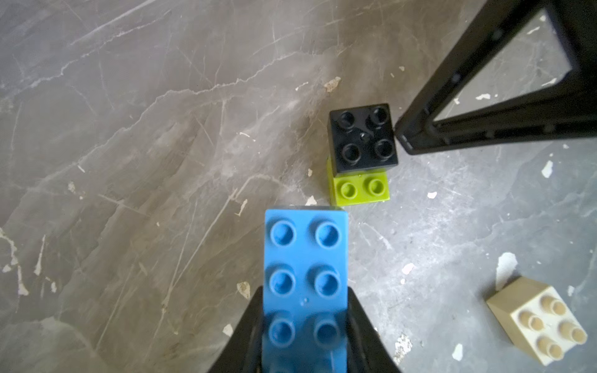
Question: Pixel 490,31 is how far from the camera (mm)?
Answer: 65 mm.

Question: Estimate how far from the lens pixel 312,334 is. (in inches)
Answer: 2.9 in.

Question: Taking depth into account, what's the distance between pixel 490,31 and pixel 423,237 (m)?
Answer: 0.125 m.

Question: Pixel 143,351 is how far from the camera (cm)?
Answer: 15.6 cm.

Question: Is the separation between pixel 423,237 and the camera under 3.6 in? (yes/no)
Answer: No.

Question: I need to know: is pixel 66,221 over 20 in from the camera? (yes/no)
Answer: No.

